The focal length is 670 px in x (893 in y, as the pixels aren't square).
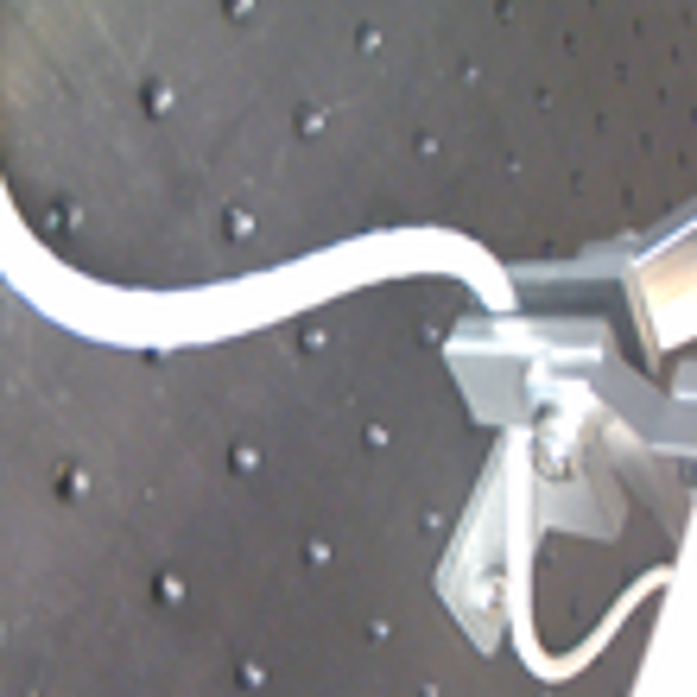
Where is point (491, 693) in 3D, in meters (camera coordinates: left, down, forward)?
(-0.041, 0.075, 0.181)

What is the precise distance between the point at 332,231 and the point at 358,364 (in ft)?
0.076

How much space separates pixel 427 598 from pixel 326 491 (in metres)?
0.040

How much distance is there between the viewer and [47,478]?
107mm

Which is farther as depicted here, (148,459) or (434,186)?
(434,186)

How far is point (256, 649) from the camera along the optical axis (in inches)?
5.23

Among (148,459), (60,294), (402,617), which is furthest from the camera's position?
(402,617)

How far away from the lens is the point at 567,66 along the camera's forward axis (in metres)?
0.201

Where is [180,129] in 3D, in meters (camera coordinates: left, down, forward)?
(0.032, -0.031, 0.122)

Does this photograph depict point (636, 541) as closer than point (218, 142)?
No

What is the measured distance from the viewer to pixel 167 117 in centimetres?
12.0

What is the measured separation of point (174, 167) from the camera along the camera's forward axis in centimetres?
12.1

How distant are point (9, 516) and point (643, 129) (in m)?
0.231

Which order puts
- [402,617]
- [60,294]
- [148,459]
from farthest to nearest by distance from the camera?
[402,617]
[148,459]
[60,294]

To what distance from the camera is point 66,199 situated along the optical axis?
10.9 centimetres

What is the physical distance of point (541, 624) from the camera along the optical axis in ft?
0.640

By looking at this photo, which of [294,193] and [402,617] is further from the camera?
[402,617]

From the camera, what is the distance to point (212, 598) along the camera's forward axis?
127mm

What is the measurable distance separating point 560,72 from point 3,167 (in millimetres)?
166

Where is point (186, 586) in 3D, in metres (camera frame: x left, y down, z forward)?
(0.031, 0.035, 0.123)

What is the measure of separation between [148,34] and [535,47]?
0.123 metres

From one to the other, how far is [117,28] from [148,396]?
5.2cm

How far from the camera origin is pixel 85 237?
0.111 m
